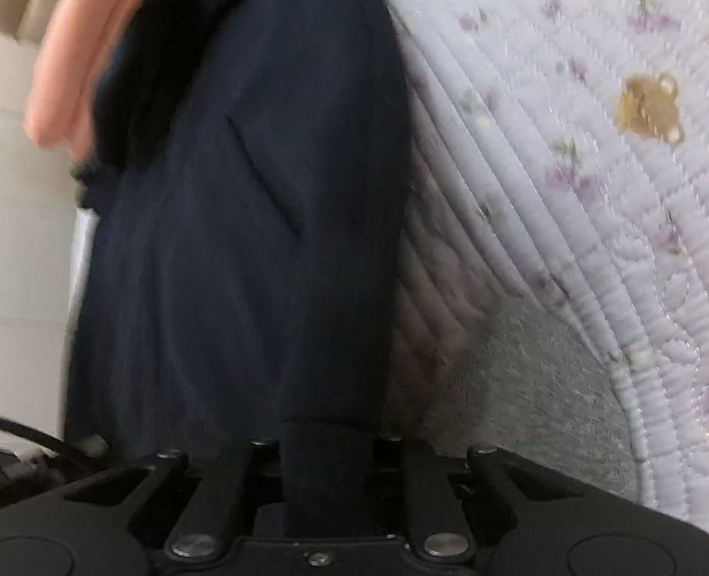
### In terms of depth, which comes first from the camera: the surface at (59,260) or the surface at (226,514)?
the surface at (226,514)

### Judging from the image, how far is the surface at (582,49) from the surface at (381,149)?
8.4 centimeters

### Which of the surface at (39,345) or the surface at (582,49) is the shorter distance from the camera?
the surface at (582,49)

### ok so the surface at (381,149) and the surface at (36,220), which one is further away from the camera in this shot
the surface at (36,220)

### Is the surface at (533,480) nearer than 4 centimeters to the camera or not? (Y/N)
N

